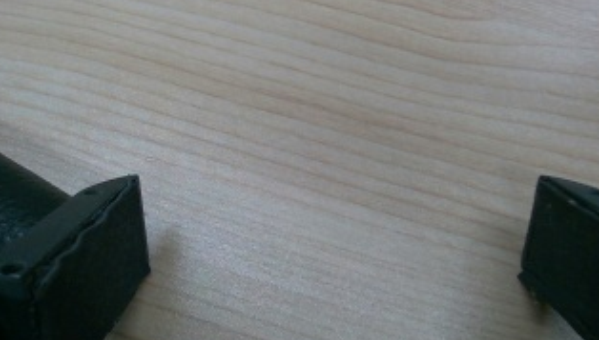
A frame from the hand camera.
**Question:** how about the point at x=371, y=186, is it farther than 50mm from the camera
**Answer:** yes

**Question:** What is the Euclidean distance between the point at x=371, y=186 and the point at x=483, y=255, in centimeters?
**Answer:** 3.1

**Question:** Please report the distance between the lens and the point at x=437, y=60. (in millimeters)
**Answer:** 125

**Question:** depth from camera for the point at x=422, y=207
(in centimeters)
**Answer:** 10.3

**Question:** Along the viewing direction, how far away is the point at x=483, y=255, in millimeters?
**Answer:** 98

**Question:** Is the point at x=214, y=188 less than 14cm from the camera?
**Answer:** yes

